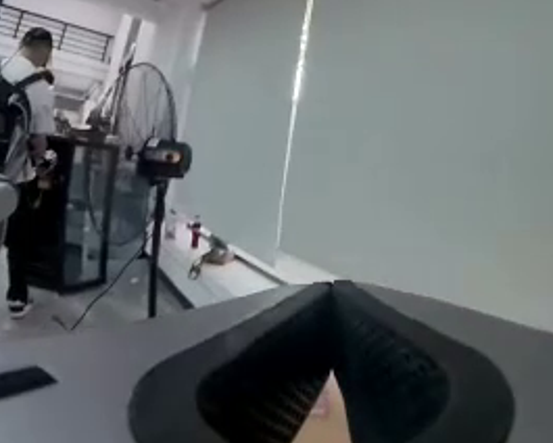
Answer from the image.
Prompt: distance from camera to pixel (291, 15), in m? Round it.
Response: Around 1.67 m

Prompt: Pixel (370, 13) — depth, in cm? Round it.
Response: Around 121 cm

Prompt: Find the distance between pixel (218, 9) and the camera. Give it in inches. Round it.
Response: Around 100 in

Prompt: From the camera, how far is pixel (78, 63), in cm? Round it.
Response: Around 671 cm

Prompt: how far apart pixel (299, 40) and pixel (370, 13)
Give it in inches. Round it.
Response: Around 20 in

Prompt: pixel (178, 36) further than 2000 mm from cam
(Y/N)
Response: Y

